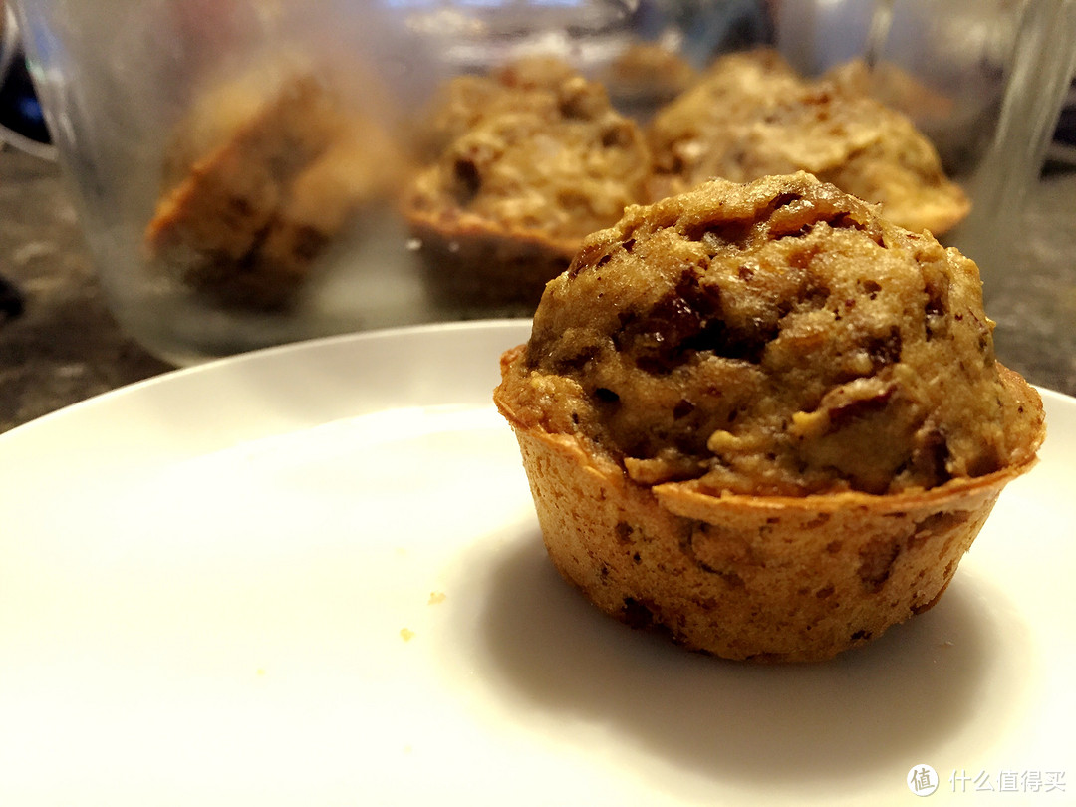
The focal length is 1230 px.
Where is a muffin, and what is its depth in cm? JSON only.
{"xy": [765, 418], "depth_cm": 15.3}
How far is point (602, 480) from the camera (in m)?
0.158
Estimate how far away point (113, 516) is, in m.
0.194
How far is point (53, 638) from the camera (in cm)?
16.8
